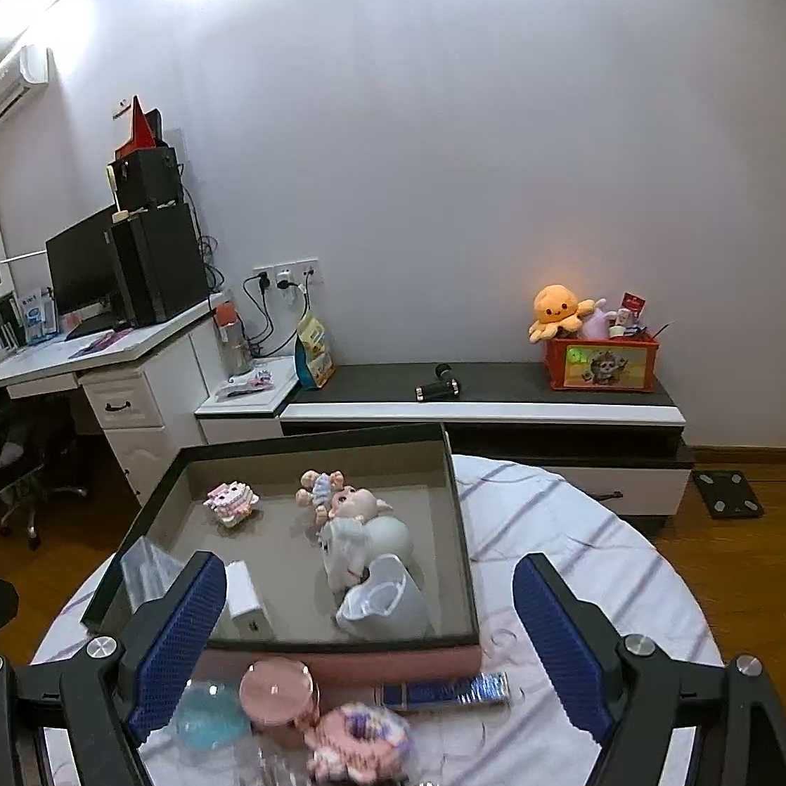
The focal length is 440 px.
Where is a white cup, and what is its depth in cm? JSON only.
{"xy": [382, 600], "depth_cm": 27.0}
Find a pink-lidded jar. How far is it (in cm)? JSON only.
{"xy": [278, 690], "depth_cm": 21.2}
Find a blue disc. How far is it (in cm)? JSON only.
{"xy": [209, 719], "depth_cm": 23.5}
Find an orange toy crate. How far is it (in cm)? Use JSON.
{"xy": [600, 361], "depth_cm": 108.3}
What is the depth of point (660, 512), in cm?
109.4
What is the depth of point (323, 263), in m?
1.340
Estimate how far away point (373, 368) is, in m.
1.447
